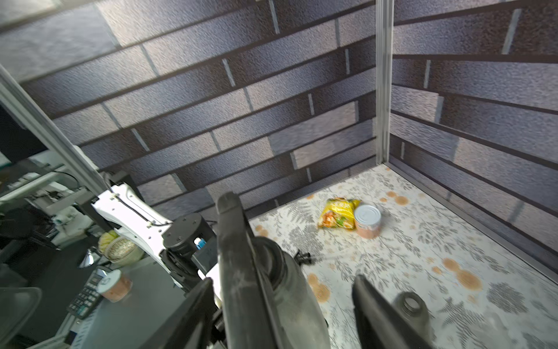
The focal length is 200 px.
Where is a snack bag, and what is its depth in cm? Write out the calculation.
Pixel: (338, 213)
Edge pixels: (336, 227), (340, 197)
Apparent size = sqrt((340 - 336)^2 + (227 - 197)^2) = 30 px
True size ≈ 9.5 cm
Depth = focal length * true size / apparent size = 200 * 9.5 / 30 = 63.3 cm
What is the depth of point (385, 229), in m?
0.597
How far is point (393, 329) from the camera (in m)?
0.063
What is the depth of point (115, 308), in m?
0.649
